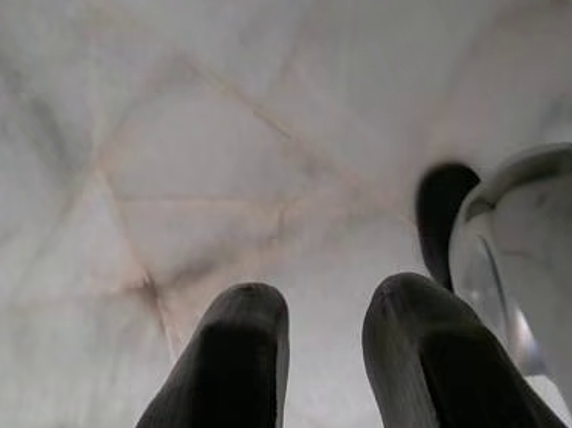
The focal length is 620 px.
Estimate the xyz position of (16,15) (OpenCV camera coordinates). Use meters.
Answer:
(-0.272, -0.198, 0.636)

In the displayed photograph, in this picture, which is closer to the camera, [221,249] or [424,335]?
[424,335]

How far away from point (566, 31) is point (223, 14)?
1.054 feet

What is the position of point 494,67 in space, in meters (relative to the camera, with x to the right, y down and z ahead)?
(0.195, -0.136, 0.594)

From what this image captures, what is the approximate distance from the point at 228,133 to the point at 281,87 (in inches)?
2.72

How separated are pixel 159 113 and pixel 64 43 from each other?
0.12 m

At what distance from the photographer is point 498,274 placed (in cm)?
27.7

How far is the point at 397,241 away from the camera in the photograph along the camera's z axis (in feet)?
2.02

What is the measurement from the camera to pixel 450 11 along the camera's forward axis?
0.59 meters

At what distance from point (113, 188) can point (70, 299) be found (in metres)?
0.13

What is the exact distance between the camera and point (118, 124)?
25.11 inches

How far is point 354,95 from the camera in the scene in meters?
0.61

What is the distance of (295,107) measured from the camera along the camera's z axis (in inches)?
24.37

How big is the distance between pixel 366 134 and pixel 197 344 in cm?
55.3

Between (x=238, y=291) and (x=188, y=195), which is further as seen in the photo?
(x=188, y=195)

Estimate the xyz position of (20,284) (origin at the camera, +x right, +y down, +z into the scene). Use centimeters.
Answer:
(-28.8, 7.7, 66.4)

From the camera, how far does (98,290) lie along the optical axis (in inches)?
25.82

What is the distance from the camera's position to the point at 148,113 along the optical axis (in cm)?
63.4

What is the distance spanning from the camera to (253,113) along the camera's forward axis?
2.046ft

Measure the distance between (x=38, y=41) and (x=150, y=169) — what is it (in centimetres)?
16.9
